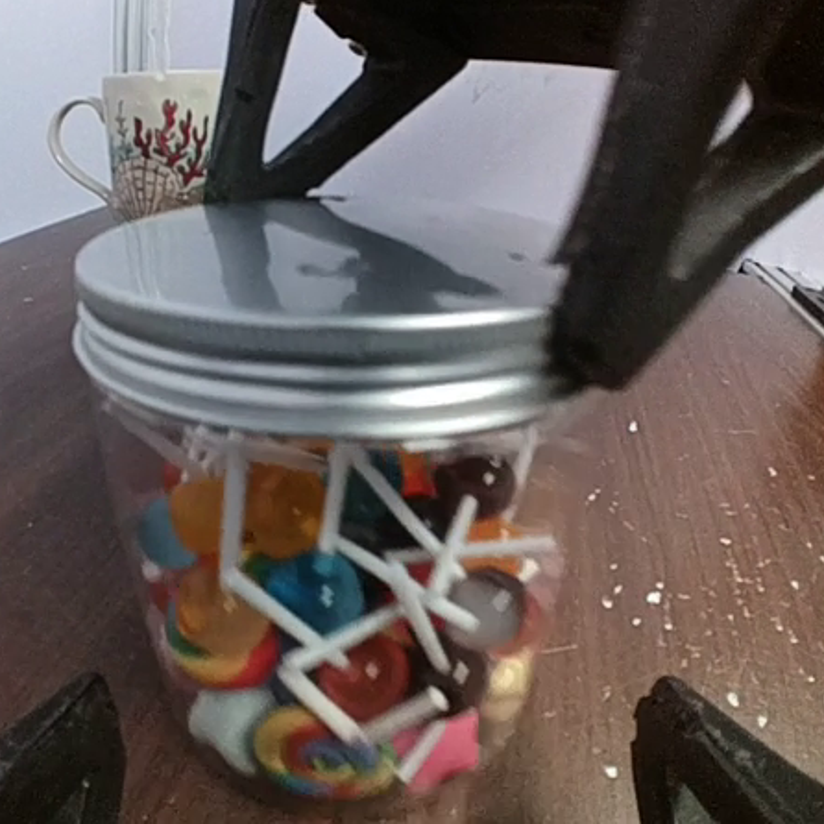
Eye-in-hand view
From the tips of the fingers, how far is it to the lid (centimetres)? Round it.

7cm

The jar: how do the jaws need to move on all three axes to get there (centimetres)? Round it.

left: 1cm / up: 6cm / back: 0cm

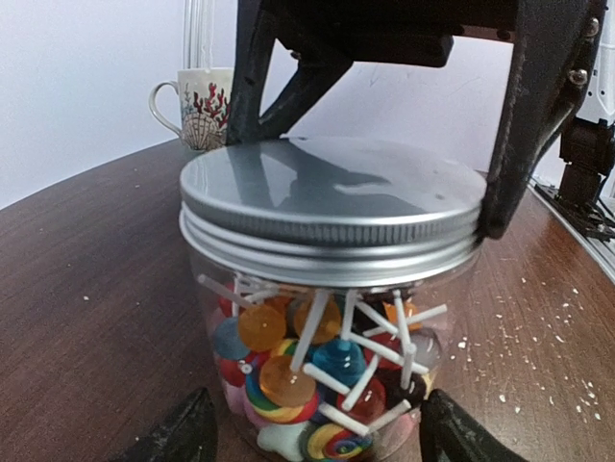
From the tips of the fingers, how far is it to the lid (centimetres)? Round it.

7cm

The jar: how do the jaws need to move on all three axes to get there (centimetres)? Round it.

right: 0cm / up: 6cm / back: 1cm

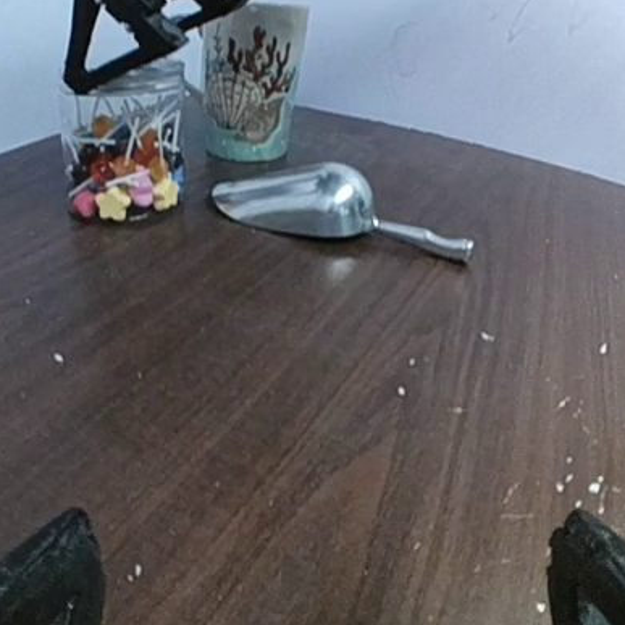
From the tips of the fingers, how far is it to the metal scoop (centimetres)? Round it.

26cm

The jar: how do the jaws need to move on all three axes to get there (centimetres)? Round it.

left: 13cm / up: 4cm / forward: 26cm

